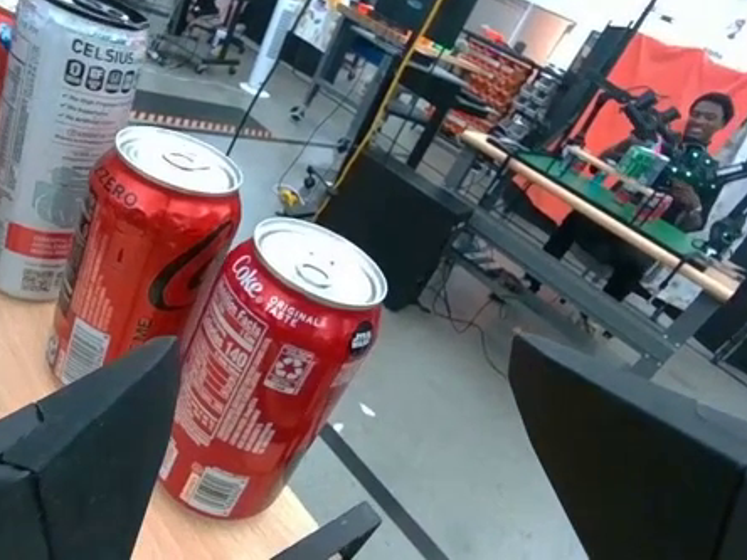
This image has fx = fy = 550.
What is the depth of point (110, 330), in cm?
22.6
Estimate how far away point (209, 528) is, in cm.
22.9
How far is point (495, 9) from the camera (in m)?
5.19
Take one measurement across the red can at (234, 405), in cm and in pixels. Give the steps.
Actual span ≈ 12.7 cm
Edge pixels: (177, 498), (340, 236)
Apparent span = sqrt((340 - 177)^2 + (498 - 236)^2) = 309 px
